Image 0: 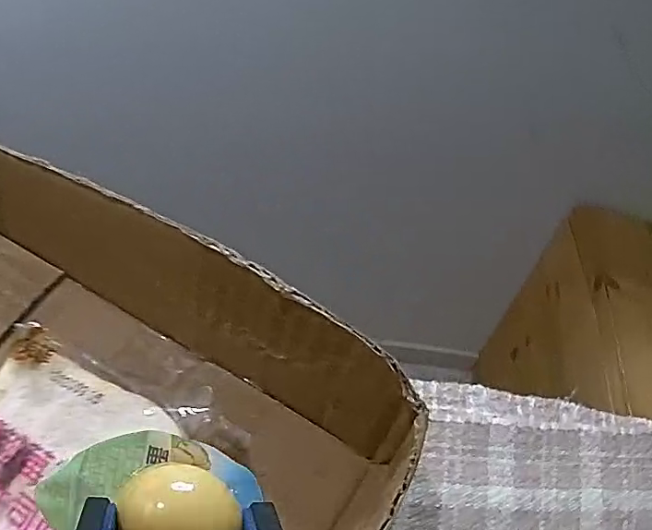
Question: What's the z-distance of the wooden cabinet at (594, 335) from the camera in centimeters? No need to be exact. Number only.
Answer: 63

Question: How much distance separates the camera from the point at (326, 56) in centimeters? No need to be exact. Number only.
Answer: 58

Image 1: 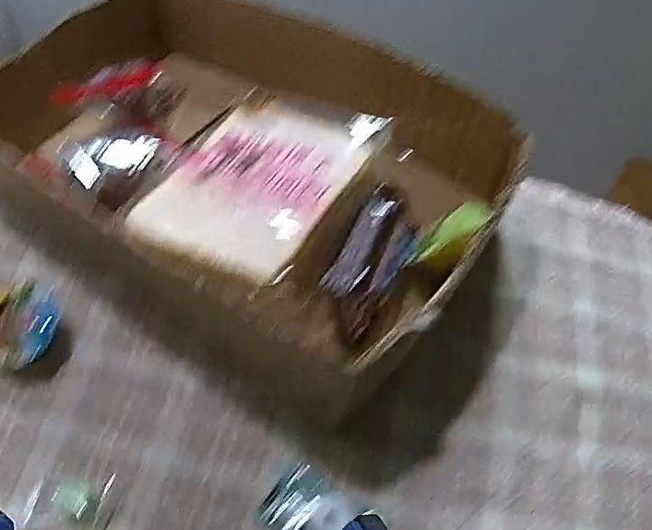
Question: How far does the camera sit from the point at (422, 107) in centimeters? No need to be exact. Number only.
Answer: 30

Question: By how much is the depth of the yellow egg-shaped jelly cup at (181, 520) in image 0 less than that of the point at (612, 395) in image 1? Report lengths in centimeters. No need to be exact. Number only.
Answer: 15

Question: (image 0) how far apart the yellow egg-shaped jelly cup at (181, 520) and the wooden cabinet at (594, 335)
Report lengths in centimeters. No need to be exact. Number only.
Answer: 64

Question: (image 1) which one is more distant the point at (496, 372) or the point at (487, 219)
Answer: point at (496, 372)

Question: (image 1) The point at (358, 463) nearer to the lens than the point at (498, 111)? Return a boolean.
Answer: true

